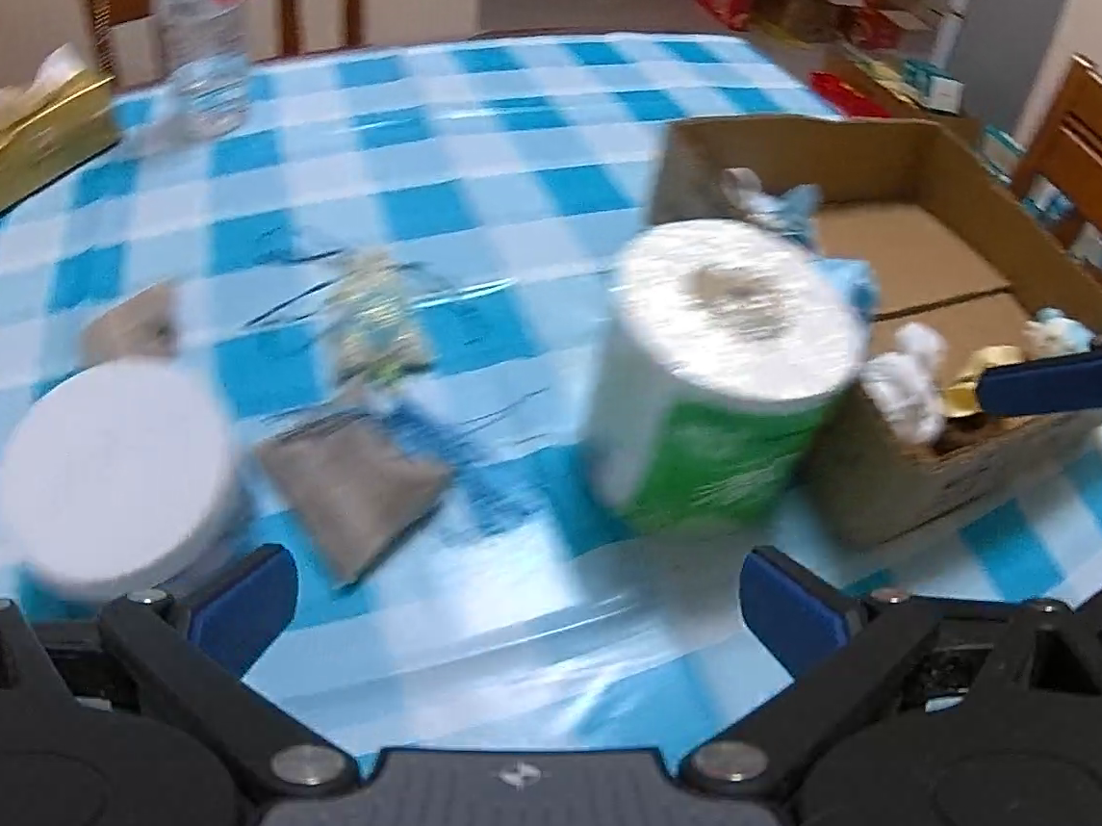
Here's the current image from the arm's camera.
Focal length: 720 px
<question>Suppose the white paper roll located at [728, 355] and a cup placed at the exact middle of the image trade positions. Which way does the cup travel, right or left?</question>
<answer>right</answer>
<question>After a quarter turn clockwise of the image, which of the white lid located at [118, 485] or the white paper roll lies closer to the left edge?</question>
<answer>the white lid</answer>
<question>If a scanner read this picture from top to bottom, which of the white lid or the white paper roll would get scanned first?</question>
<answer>the white paper roll</answer>
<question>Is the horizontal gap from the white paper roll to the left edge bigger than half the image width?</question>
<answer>yes</answer>
